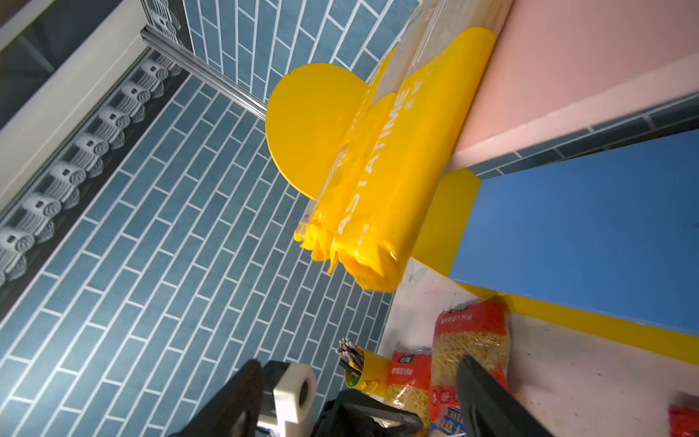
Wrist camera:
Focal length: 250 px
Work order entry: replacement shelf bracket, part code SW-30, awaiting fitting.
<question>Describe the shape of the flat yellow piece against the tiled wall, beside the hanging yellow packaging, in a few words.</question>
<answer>Rounded, like a disc</answer>
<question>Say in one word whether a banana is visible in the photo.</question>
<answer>No</answer>
<question>How much more distant from the viewpoint is the pencil cup at <368, 369> than the yellow packs at <378, 189>?</question>
<answer>roughly 18.3 inches</answer>
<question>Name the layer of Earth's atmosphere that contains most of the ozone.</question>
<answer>The stratosphere</answer>
<question>From where this photo was taken, how far away is the surface at <314, 37>?</question>
<answer>roughly 19.3 inches</answer>
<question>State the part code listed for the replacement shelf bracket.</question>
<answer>The part code for the replacement shelf bracket is SW-30.</answer>
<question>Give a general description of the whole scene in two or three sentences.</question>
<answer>The tilted view shows a wall of blue-grey rectangular tiles with pale grout lines, with yellow plastic packaging in the upper part of the view. Lower down are bags of small tan pieces with red on the packaging, a yellow container of thin items, and a flat blue panel with yellow beside it. Dark gripper parts show at the bottom edge.</answer>
<question>Please compare the surface at <243, 245> and the surface at <530, 77> and say which is nearer to the camera.</question>
<answer>the surface at <530, 77></answer>
